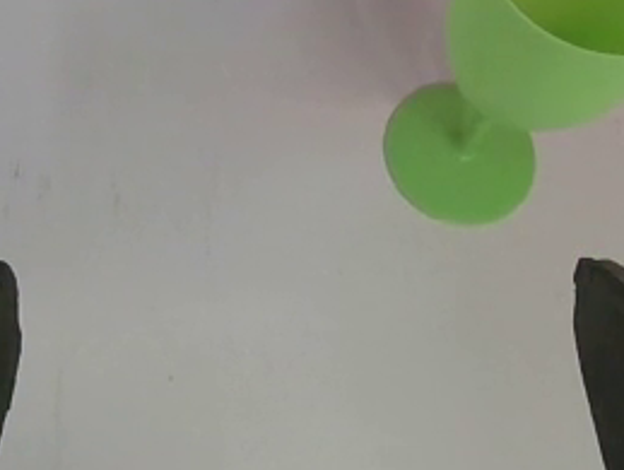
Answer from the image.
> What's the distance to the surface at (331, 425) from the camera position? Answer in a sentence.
It's about 15.9 inches away.
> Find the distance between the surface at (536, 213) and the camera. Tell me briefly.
Looks like 17.7 inches.
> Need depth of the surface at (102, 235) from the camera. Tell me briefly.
Estimated at 16.5 inches.
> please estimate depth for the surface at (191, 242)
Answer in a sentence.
It's about 16.6 inches away.
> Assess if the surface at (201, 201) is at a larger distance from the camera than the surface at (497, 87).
Yes.
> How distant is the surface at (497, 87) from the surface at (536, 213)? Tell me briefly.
Best guess: 5.3 inches.
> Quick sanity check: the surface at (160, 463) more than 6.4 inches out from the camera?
Yes.
